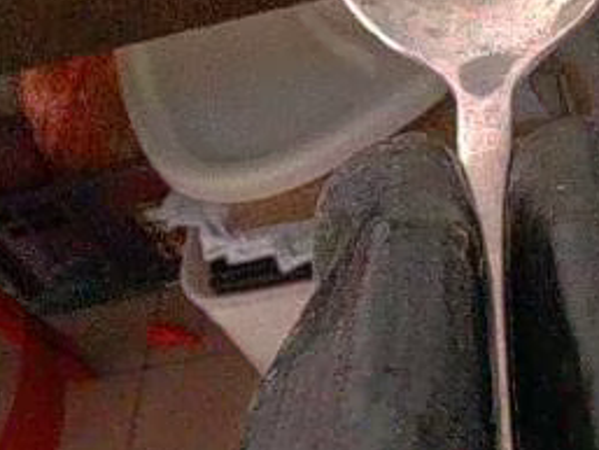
<question>Between the spot at [502, 3] and the spot at [346, 148], which is nearer the lens?</question>
<answer>The spot at [502, 3].</answer>
<question>Next: depth of the spot at [131, 411] minus depth of the spot at [311, 40].</question>
<answer>18.9 cm.</answer>
<question>What margin of depth does the spot at [15, 138] have over the spot at [208, 290]?</question>
<answer>20.7 cm.</answer>
<question>Work out how far the spot at [327, 306] is from the camera's viewpoint.</question>
<answer>7.1 cm.</answer>
<question>Please compute the straight-line distance between the spot at [311, 40] and the spot at [208, 290].</question>
<answer>26.9 cm.</answer>
<question>From the spot at [131, 411], how far is the spot at [502, 3]?</question>
<answer>107.9 cm.</answer>
